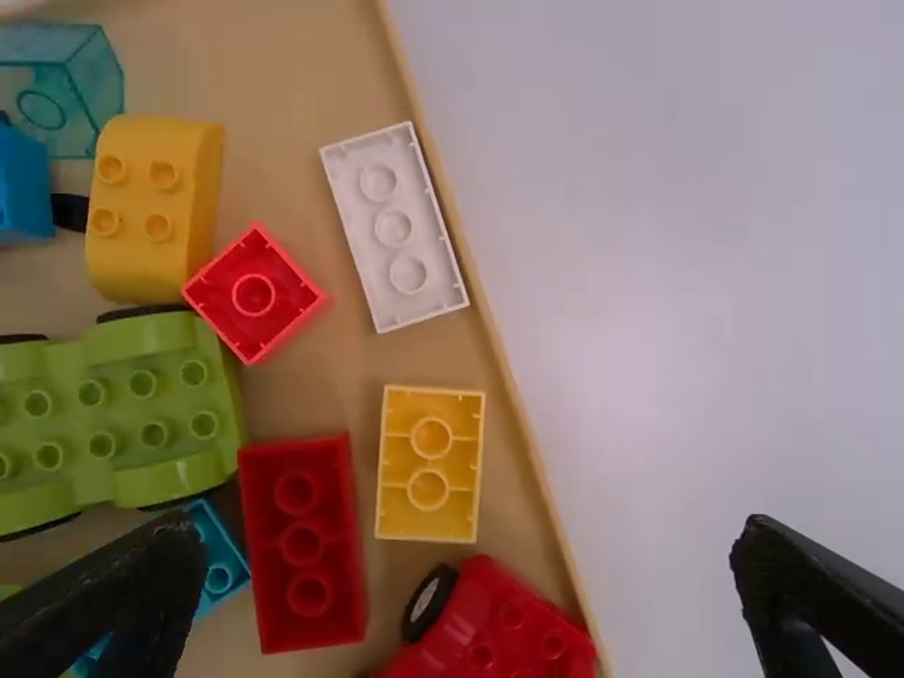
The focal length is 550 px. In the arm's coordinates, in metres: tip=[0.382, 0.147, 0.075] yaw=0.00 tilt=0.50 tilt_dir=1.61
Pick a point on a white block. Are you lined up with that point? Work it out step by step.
White block: at (393, 228)
Going straight down, the gripper lands at: (471, 464)
Error right in the picture ≈ -0.026 m
Error up in the picture ≈ 0.077 m
Picture right, in the arm's axes = (cos(yaw), sin(yaw)) = (cos(0.00), sin(0.00)) = (1.000, 0.000)
Picture up, in the arm's axes = (-sin(yaw), cos(yaw)) = (0.000, 1.000)
Move = error right × picture right + error up × picture up = -0.026 × (1.000, 0.000) + 0.077 × (0.000, 1.000) = (-0.026, 0.077) m
New position = tip + move = (0.382, 0.147) + (-0.026, 0.077) = (0.356, 0.224) m
Distance to move = √((-0.026)² + 0.077²) = 0.081 m
Lined up (within 0.02 m)? 0.081 ≥ 0.02, so no
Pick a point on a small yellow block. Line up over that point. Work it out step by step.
Small yellow block: at (431, 464)
Going straight down, the gripper lands at: (471, 464)
Error right in the picture ≈ -0.013 m
Error up in the picture ≈ 0.000 m
Picture right, in the arm's axes = (cos(yaw), sin(yaw)) = (cos(0.00), sin(0.00)) = (1.000, 0.000)
Picture up, in the arm's axes = (-sin(yaw), cos(yaw)) = (0.000, 1.000)
Move = error right × picture right + error up × picture up = -0.013 × (1.000, 0.000) + 0.000 × (0.000, 1.000) = (-0.013, 0.000) m
New position = tip + move = (0.382, 0.147) + (-0.013, 0.000) = (0.369, 0.147) m
Distance to move = √((-0.013)² + 0.000²) = 0.013 m
Lined up before moving (within 0.02 m)? 0.013 < 0.02, so yes
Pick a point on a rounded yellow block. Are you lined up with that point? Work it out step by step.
Rounded yellow block: at (153, 208)
Going straight down, the gripper lands at: (471, 464)
Error right in the picture ≈ -0.099 m
Error up in the picture ≈ 0.080 m
Picture right, in the arm's axes = (cos(yaw), sin(yaw)) = (cos(0.00), sin(0.00)) = (1.000, 0.000)
Picture up, in the arm's axes = (-sin(yaw), cos(yaw)) = (0.000, 1.000)
Move = error right × picture right + error up × picture up = -0.099 × (1.000, 0.000) + 0.080 × (0.000, 1.000) = (-0.099, 0.080) m
New position = tip + move = (0.382, 0.147) + (-0.099, 0.080) = (0.283, 0.227) m
Distance to move = √((-0.099)² + 0.080²) = 0.127 m
Lined up (within 0.02 m)? 0.127 ≥ 0.02, so no
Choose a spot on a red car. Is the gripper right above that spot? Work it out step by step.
Red car: at (497, 630)
Going straight down, the gripper lands at: (471, 464)
Error right in the picture ≈ 0.008 m
Error up in the picture ≈ -0.052 m
Picture right, in the arm's axes = (cos(yaw), sin(yaw)) = (cos(0.00), sin(0.00)) = (1.000, 0.000)
Picture up, in the arm's axes = (-sin(yaw), cos(yaw)) = (0.000, 1.000)
Move = error right × picture right + error up × picture up = 0.008 × (1.000, 0.000) + (-0.052) × (0.000, 1.000) = (0.008, -0.052) m
New position = tip + move = (0.382, 0.147) + (0.008, -0.052) = (0.390, 0.095) m
Distance to move = √(0.008² + (-0.052)²) = 0.053 m
Lined up (within 0.02 m)? 0.053 ≥ 0.02, so no
